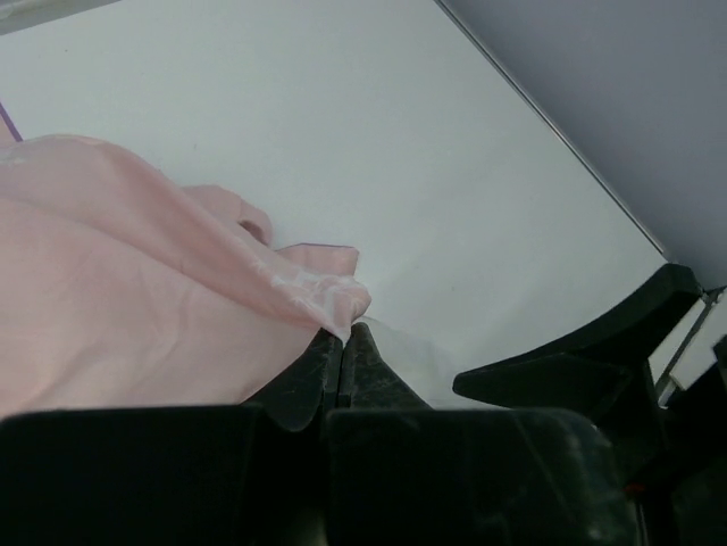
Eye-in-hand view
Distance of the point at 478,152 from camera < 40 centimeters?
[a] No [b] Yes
[a] No
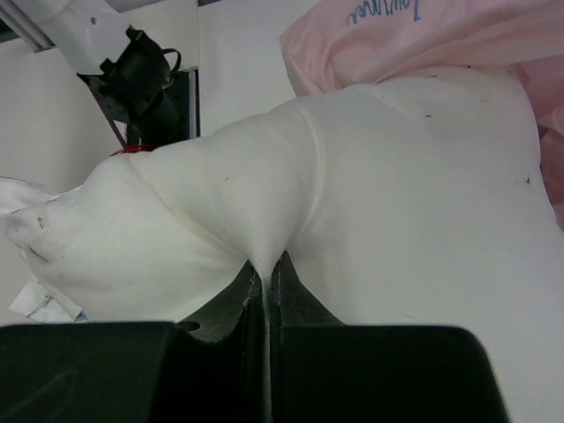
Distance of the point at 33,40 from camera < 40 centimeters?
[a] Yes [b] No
[b] No
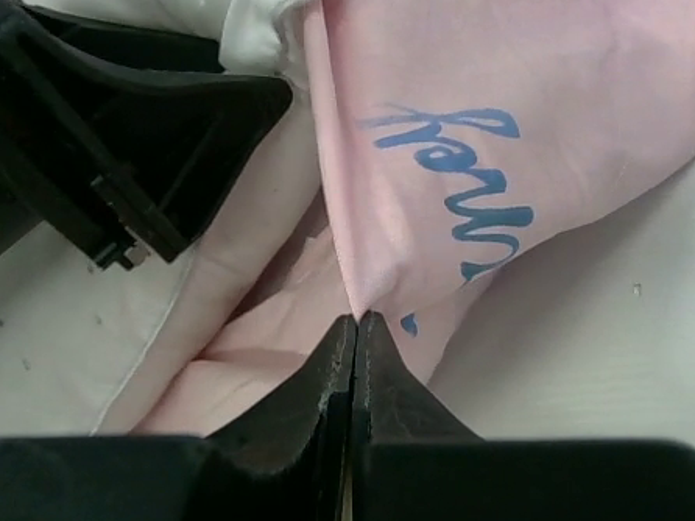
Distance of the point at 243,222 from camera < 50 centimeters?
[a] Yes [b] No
[a] Yes
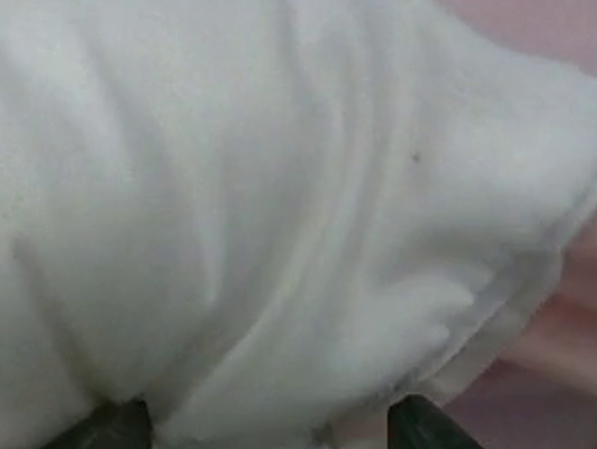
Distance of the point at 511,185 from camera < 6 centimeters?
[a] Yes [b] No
[b] No
